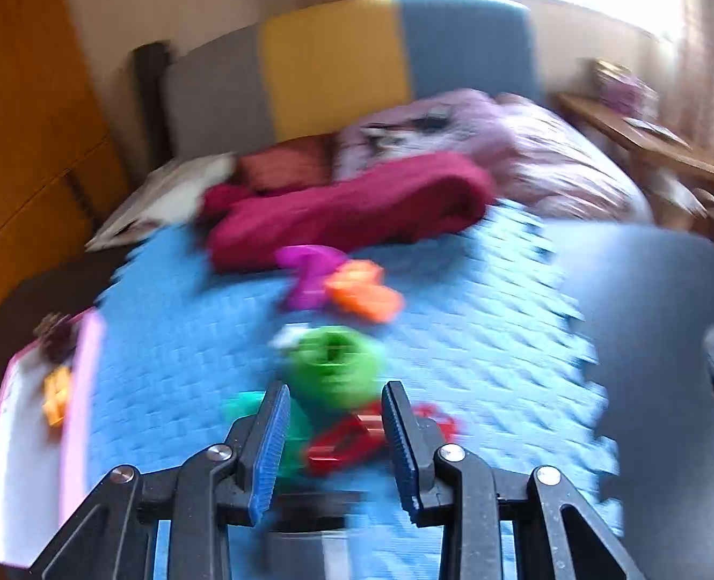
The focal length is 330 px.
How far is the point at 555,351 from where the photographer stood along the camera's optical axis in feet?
0.73

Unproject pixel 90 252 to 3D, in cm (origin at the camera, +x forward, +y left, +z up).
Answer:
(54.1, 57.4, 8.9)

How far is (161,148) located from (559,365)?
4.128 feet

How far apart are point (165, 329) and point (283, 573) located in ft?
0.86

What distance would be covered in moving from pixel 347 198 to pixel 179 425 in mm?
267

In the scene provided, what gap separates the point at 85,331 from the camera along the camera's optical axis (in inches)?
10.79

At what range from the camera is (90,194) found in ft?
3.16

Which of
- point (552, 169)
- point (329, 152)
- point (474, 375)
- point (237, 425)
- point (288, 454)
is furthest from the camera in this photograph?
point (329, 152)

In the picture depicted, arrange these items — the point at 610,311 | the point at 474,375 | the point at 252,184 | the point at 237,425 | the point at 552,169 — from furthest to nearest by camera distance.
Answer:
1. the point at 252,184
2. the point at 552,169
3. the point at 610,311
4. the point at 474,375
5. the point at 237,425

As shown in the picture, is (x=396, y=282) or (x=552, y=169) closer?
(x=396, y=282)

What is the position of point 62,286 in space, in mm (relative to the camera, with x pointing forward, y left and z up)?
(453, 571, 14)

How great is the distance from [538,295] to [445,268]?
9.2cm

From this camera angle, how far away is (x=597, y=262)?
0.30 m

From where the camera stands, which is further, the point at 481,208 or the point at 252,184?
the point at 252,184

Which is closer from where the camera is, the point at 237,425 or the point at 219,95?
the point at 237,425

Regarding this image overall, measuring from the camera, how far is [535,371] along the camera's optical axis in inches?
8.42

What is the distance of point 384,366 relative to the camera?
9.34 inches

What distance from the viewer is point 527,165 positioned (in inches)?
17.98

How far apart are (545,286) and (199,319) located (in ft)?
1.09

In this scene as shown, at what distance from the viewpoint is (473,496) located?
0.198 feet

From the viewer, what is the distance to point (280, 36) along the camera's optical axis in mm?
689

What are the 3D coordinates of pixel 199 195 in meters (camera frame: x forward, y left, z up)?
(0.645, 0.342, 0.211)

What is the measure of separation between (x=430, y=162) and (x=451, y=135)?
0.29 m
